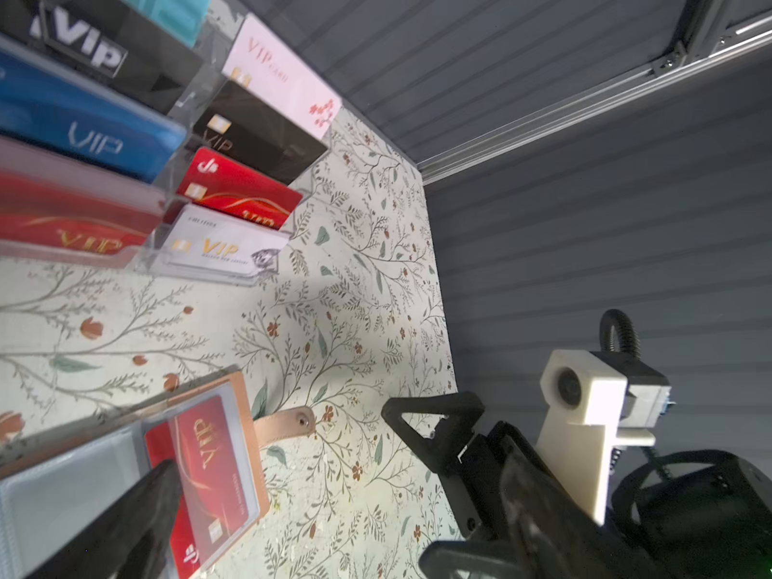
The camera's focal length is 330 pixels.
To reach the horizontal middle of the picture, the blue card located at (26, 115) must slide right.
the location of the pink card located at (277, 70) relative to the blue card located at (26, 115), in camera left/right, up/down, forward/back: 9.4 cm to the right, 5.6 cm up and 6.1 cm forward
